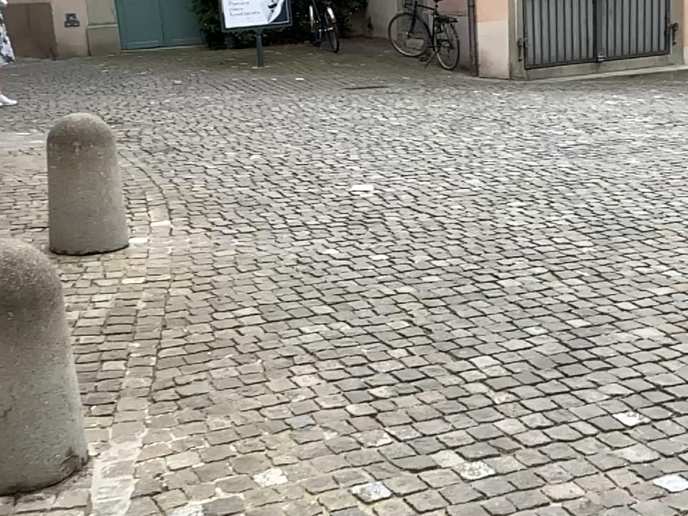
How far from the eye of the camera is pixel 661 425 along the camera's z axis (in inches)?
144

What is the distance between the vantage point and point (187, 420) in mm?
3828

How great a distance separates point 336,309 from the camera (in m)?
4.87

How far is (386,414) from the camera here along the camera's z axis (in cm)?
380

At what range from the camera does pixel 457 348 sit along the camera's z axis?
440 cm
